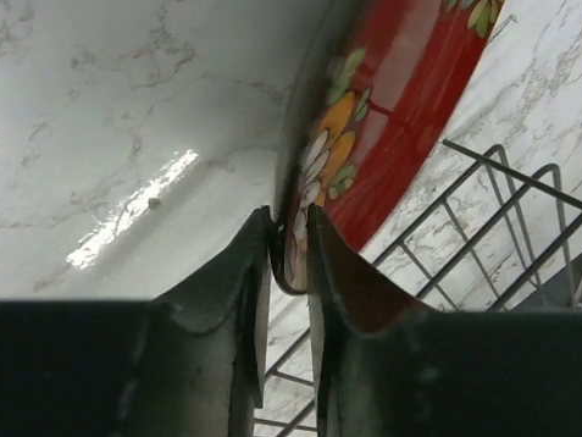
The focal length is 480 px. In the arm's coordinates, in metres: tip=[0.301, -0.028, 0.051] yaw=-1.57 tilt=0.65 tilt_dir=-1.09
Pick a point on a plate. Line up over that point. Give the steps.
Plate: pixel (399, 76)
Going straight down, the gripper lands at: (288, 217)
Gap right in the picture ≈ 0.066 m
Gap up in the picture ≈ 0.022 m
Picture right, in the arm's axes = (cos(yaw), sin(yaw)) = (cos(-1.57), sin(-1.57)) = (0.001, -1.000)
Picture up, in the arm's axes = (-sin(yaw), cos(yaw)) = (1.000, 0.001)
Move = gap right × picture right + gap up × picture up = 0.066 × (0.001, -1.000) + 0.022 × (1.000, 0.001) = (0.022, -0.066) m
Goal = tip + move = (0.301, -0.028) + (0.022, -0.066) = (0.323, -0.094) m
Length of the move = √(0.022² + (-0.066)²) = 0.070 m
Lined up already (within 0.02 m)? 0.070 ≥ 0.02, so no
